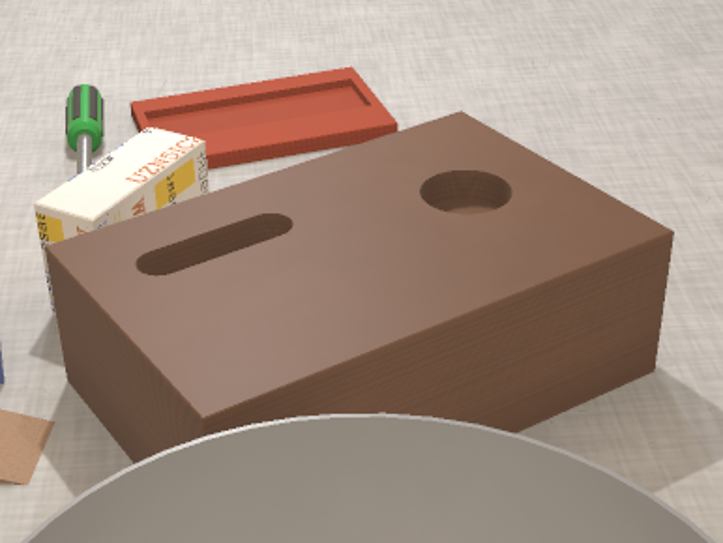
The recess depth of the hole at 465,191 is 1.5 centimetres.
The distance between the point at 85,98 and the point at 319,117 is 14.1 centimetres.
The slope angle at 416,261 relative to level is 0 deg.
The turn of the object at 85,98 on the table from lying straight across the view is 80 deg.
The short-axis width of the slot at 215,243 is 2.1 centimetres.
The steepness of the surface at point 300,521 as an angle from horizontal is 57 deg.
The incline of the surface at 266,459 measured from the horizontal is 78 deg.
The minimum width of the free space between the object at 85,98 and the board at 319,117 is 1.6 centimetres.
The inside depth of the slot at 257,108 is 0.5 centimetres.
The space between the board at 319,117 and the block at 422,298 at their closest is 11.7 centimetres.
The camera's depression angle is 32 deg.
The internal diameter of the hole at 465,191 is 4.0 centimetres.
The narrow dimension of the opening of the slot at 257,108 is 4.1 centimetres.
